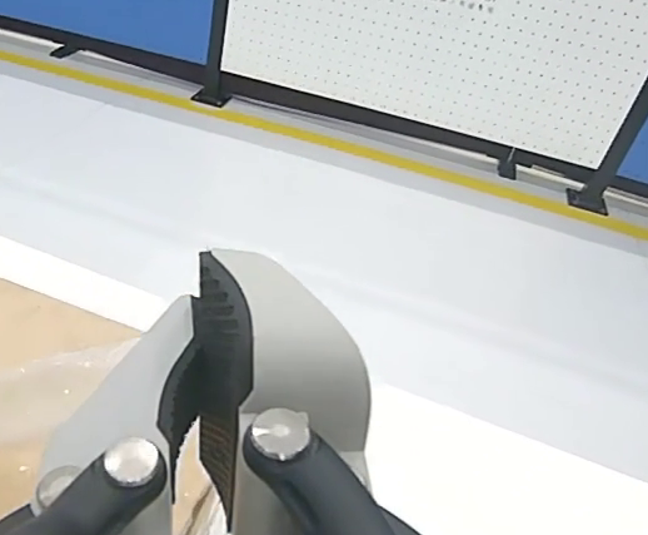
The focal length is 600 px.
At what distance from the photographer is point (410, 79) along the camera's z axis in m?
2.286

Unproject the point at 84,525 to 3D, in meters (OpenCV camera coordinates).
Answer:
(-0.031, 0.034, 0.074)

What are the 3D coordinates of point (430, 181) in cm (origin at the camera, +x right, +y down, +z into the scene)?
(35.2, -25.0, 217.7)

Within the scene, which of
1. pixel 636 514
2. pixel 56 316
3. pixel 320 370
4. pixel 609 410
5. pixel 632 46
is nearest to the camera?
pixel 320 370

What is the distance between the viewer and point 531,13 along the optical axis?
208.7 cm

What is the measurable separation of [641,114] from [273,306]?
2.375 meters

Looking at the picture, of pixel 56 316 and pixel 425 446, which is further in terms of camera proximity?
pixel 425 446

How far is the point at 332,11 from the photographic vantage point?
86.75 inches

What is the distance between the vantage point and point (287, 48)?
2.310 metres

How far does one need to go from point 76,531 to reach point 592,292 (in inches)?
75.30

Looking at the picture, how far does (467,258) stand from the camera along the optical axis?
71.90 inches

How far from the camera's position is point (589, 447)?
1337mm

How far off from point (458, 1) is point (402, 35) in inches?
8.40

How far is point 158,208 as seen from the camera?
169.9 cm

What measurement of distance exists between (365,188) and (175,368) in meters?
1.966

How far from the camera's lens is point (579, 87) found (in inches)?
85.82

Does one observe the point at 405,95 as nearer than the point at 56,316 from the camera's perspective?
No

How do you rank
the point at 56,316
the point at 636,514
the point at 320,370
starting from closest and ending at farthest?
1. the point at 320,370
2. the point at 56,316
3. the point at 636,514

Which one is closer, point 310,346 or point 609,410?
point 310,346

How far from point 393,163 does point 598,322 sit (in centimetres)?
86.6

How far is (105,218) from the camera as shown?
1.605 metres

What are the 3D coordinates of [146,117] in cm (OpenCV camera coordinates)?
(-65.4, -50.1, 215.7)
